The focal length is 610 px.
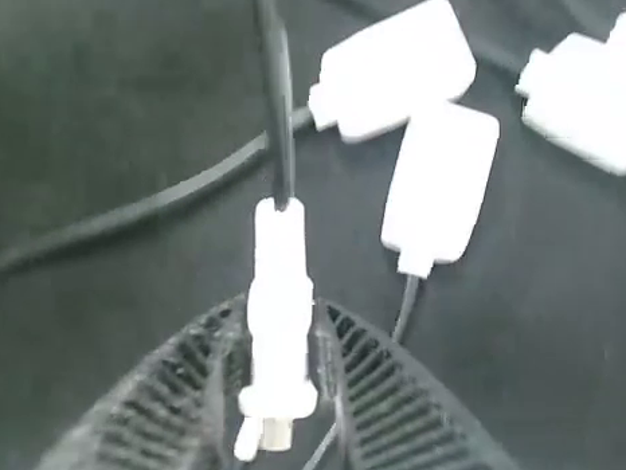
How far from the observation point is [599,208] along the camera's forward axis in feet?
0.769

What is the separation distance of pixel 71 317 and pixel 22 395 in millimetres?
30

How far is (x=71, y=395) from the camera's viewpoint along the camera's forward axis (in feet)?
0.693

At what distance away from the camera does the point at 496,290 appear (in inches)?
8.95

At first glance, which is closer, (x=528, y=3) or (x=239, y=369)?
(x=239, y=369)

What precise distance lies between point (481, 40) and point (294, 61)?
7.4 centimetres

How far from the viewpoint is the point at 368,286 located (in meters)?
0.224

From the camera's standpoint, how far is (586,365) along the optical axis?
0.226m

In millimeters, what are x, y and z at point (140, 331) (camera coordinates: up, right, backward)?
(-34, -61, -216)

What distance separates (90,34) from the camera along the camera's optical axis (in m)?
0.229

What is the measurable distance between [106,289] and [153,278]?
16 mm

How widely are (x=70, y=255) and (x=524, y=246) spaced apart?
166 millimetres

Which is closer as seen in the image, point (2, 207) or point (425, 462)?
point (425, 462)

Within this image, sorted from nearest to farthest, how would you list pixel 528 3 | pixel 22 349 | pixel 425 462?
pixel 425 462, pixel 22 349, pixel 528 3

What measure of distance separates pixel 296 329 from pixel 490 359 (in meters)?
0.122

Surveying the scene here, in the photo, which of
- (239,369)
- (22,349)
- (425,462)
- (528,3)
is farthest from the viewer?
(528,3)

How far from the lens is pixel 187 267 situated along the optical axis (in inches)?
8.65

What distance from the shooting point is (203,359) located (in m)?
0.109

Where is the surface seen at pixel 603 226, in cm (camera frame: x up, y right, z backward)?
(0.3, 11.2, -23.4)

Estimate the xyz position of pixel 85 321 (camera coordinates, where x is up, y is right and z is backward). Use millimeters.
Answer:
(-30, -79, -215)

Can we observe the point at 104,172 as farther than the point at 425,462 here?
Yes

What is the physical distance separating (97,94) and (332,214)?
0.097 metres

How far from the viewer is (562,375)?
0.225 m
